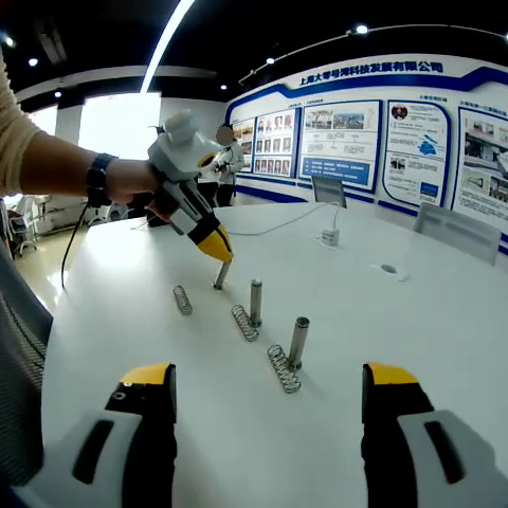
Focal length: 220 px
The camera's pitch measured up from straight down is 68 deg.
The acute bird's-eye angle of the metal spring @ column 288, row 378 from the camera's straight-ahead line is 19 deg.
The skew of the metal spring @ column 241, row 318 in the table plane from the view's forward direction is 25 deg.
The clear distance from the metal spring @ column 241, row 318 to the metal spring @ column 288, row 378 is 22 millimetres.
